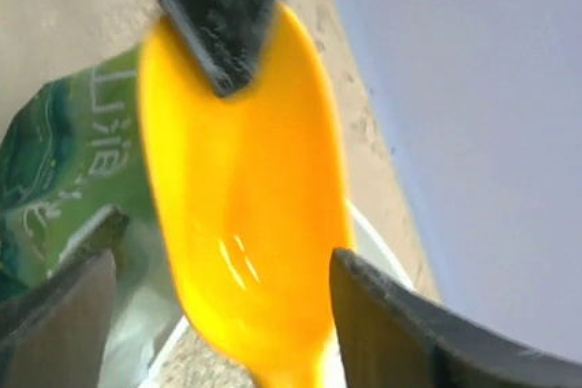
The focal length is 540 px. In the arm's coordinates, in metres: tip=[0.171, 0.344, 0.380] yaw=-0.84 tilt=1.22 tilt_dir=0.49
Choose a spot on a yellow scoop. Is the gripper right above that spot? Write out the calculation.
Yellow scoop: pixel (246, 172)
Where the gripper would land: (182, 268)
Gap right in the picture: about 0.019 m
Gap up in the picture: about 0.033 m
Picture right, in the arm's axes = (cos(yaw), sin(yaw)) = (cos(-0.84), sin(-0.84)) = (0.667, -0.745)
Picture up, in the arm's axes = (-sin(yaw), cos(yaw)) = (0.745, 0.667)
Move = gap right * picture right + gap up * picture up = 0.019 * (0.667, -0.745) + 0.033 * (0.745, 0.667) = (0.037, 0.008) m
Target = tip + move = (0.171, 0.344) + (0.037, 0.008) = (0.208, 0.352) m
Length of the move = sqrt(0.037^2 + 0.008^2) = 0.038 m
Lined up (within 0.02 m)? 0.038 >= 0.02, so no
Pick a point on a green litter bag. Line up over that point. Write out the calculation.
Green litter bag: pixel (70, 160)
Where the gripper would land: (182, 268)
Gap right in the picture: about 0.019 m, after correcting for the viewing angle (in raw pixels, the point is left of the landing spot)
Gap up in the picture: about 0.093 m
Picture right, in the arm's axes = (cos(yaw), sin(yaw)) = (cos(-0.84), sin(-0.84)) = (0.667, -0.745)
Picture up, in the arm's axes = (-sin(yaw), cos(yaw)) = (0.745, 0.667)
Move = gap right * picture right + gap up * picture up = 0.019 * (0.667, -0.745) + 0.093 * (0.745, 0.667) = (0.082, 0.048) m
Target = tip + move = (0.171, 0.344) + (0.082, 0.048) = (0.253, 0.392) m
Length of the move = sqrt(0.082^2 + 0.048^2) = 0.095 m
Already lined up (within 0.02 m)? 0.095 >= 0.02, so no
